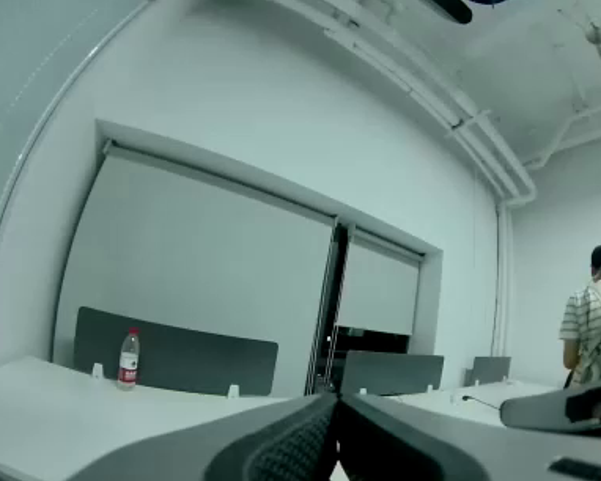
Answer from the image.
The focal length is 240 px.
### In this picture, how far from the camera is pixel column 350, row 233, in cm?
154.4

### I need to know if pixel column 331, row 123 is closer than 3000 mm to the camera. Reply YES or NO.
YES.

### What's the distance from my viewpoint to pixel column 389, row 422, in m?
0.069

